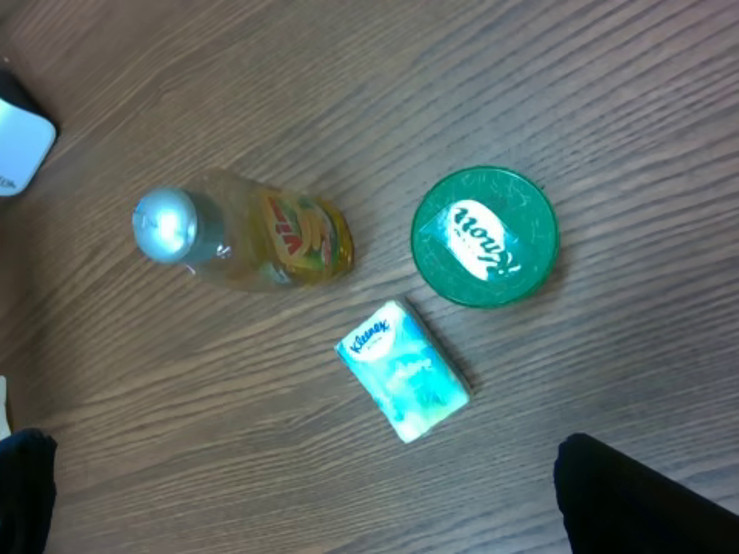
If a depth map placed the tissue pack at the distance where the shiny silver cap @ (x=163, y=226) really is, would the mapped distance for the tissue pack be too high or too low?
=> too low
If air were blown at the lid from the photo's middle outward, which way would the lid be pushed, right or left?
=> right
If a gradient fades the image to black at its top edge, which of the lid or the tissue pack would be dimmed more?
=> the lid
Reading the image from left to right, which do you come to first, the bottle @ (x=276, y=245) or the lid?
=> the bottle
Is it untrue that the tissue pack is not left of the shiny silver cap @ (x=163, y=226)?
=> no
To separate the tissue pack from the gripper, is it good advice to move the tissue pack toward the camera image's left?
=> no
